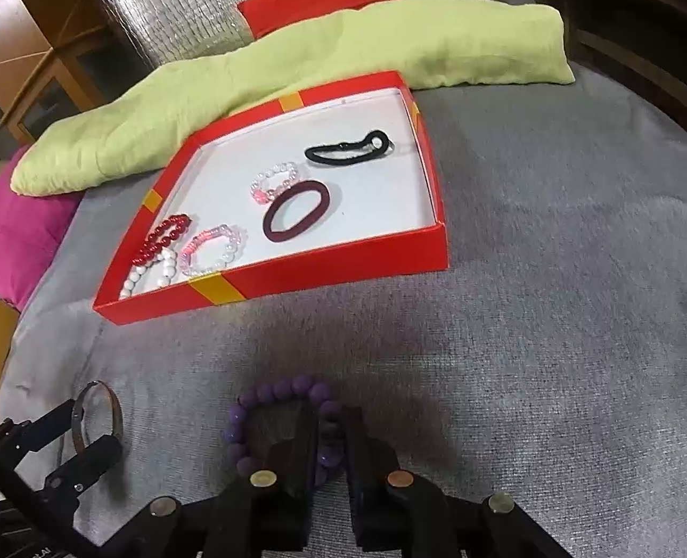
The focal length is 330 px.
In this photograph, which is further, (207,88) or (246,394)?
(207,88)

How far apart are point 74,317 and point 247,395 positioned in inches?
11.01

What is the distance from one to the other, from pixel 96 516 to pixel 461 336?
9.90 inches

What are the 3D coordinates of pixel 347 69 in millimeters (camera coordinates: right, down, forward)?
(8, -240, 317)

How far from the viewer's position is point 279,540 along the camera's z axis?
0.055m

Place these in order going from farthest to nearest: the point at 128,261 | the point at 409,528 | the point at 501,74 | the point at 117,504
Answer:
the point at 501,74 → the point at 128,261 → the point at 117,504 → the point at 409,528

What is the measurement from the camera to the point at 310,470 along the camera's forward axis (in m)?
0.073

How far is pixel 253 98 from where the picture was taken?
1.136 feet

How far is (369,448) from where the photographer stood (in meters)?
0.083

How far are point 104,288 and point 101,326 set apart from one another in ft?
0.131

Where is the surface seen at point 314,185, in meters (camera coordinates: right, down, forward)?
(-0.020, -0.068, 0.227)

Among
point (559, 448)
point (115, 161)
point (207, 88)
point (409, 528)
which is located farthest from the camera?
point (115, 161)

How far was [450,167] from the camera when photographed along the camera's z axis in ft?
0.730

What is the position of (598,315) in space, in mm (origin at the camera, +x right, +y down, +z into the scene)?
(127, 12, 126)

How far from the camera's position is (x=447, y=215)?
19.2 centimetres

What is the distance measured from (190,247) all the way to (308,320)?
0.436 ft

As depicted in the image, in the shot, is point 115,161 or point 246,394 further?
point 115,161

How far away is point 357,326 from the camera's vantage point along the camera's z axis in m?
0.160

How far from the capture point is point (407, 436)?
4.72 inches

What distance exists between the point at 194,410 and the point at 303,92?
0.339 m

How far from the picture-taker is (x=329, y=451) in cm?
11.9

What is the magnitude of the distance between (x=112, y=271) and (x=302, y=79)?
293mm

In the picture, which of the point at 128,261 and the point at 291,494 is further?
the point at 128,261
